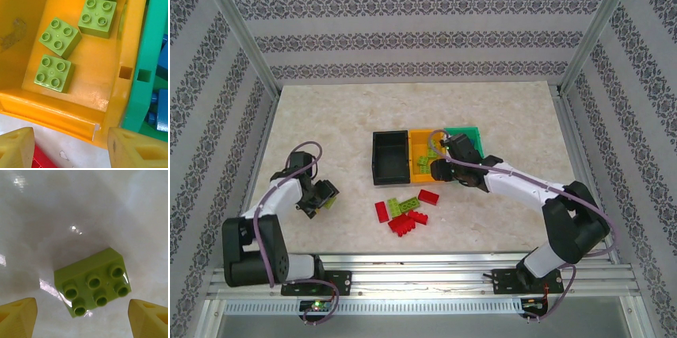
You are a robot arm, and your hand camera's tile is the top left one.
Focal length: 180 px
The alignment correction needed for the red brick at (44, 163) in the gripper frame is 2 cm left and 8 cm down.
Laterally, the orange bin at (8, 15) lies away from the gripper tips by 6 cm left.
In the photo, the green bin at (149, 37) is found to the right of the gripper.
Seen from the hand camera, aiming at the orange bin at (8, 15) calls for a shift up.
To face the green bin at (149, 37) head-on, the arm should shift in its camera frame up.
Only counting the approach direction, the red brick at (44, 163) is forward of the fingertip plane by 4 cm.
